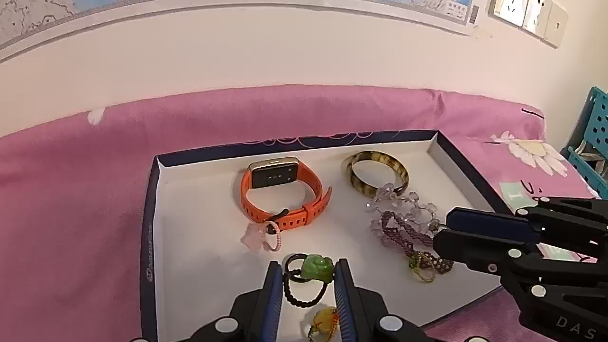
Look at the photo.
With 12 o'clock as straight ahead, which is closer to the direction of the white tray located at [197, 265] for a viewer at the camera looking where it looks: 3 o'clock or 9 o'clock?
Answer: 9 o'clock
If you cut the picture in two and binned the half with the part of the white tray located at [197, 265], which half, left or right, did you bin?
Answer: left
